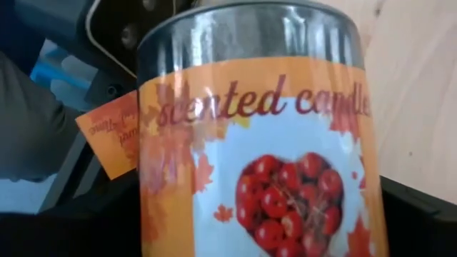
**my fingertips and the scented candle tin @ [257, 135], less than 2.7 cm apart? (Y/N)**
N

